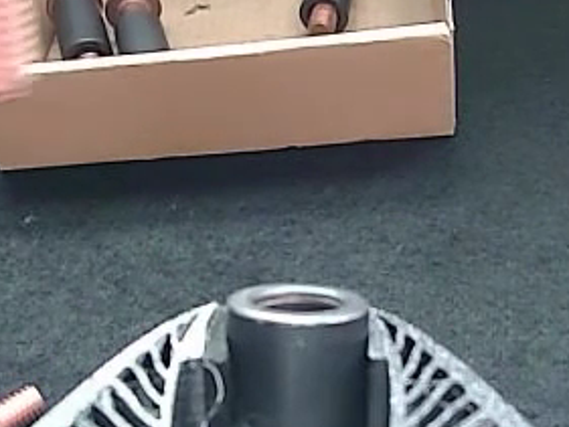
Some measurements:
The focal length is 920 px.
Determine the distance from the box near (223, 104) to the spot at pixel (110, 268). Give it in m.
About 0.061 m.
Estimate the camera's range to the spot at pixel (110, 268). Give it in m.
Estimated at 0.286 m.
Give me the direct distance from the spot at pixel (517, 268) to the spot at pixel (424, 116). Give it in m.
About 0.056 m.
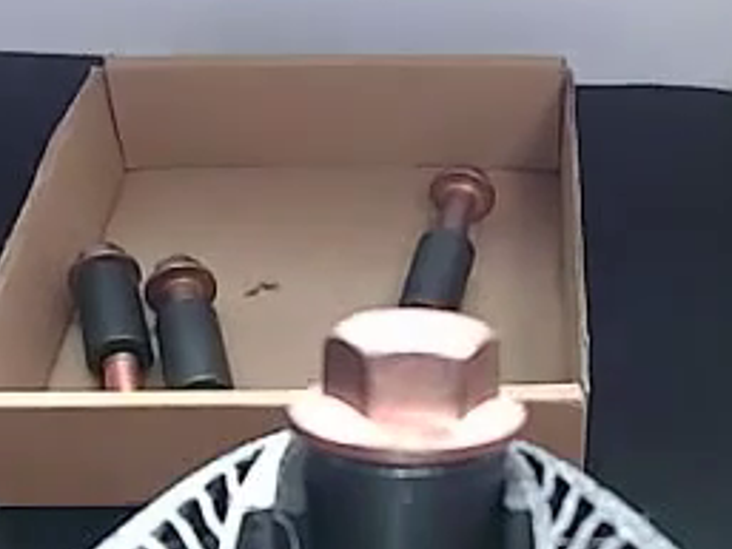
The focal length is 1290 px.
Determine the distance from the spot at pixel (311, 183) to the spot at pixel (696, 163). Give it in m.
About 0.133 m.
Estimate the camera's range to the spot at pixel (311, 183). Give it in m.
Estimated at 0.439 m.
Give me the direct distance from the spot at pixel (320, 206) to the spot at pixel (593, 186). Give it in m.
About 0.093 m.
